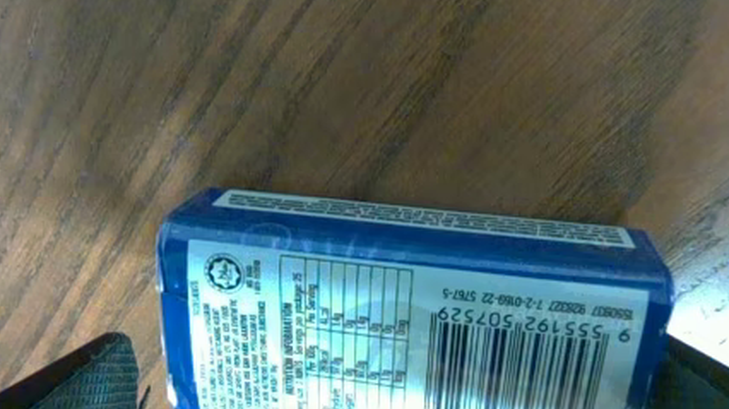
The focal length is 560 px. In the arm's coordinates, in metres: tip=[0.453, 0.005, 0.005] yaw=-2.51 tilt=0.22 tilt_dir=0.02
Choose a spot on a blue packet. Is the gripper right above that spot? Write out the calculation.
Blue packet: at (421, 331)
Spot straight below the gripper: (375, 377)
Gap right in the image ≈ 0.009 m
Gap up in the image ≈ 0.014 m
Image right, in the arm's axes = (cos(yaw), sin(yaw)) = (cos(-2.51), sin(-2.51)) = (-0.807, -0.590)
Image up, in the arm's axes = (-sin(yaw), cos(yaw)) = (0.590, -0.807)
Move = gap right × image right + gap up × image up = 0.009 × (-0.807, -0.590) + 0.014 × (0.590, -0.807) = (0.001, -0.017) m
Target = tip + move = (0.453, 0.005) + (0.001, -0.017) = (0.454, -0.012) m
Distance to move = √(0.001² + (-0.017)²) = 0.017 m
Lined up (within 0.02 m)? 0.017 < 0.02, so yes
